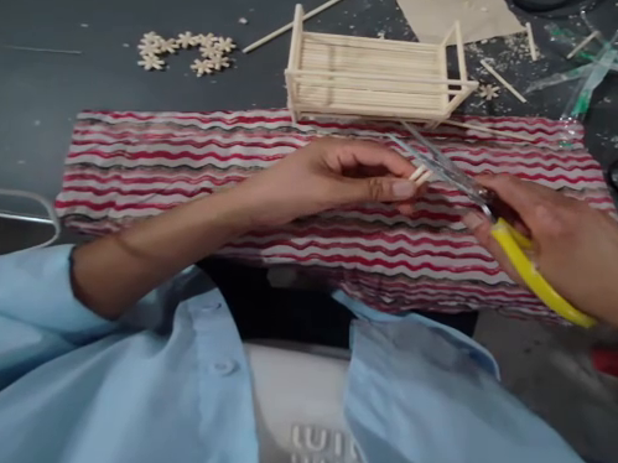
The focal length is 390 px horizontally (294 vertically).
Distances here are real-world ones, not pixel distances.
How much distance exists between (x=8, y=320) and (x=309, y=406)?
0.19 m

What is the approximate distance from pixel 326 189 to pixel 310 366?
0.13m

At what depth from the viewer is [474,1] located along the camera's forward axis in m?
0.33

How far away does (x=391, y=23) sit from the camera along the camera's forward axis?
33.5cm

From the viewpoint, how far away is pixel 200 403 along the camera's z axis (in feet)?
0.72

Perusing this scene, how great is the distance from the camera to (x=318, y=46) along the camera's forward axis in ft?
0.96

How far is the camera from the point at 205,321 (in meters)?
0.29

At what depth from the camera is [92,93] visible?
336mm

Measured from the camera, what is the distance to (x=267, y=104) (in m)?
0.33

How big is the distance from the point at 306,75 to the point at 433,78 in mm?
107

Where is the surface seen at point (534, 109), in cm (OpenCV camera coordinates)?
(21.9, -15.3, 33.0)

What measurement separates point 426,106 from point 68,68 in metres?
0.31

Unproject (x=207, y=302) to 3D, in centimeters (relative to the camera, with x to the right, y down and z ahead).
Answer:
(-7.0, 6.2, 32.1)

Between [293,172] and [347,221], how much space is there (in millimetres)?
83

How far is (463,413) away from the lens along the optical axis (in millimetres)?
252

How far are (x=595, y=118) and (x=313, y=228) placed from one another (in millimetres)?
313

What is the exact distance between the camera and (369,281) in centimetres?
33.6

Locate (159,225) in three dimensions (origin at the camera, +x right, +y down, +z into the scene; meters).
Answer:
(-0.098, -0.009, 0.286)
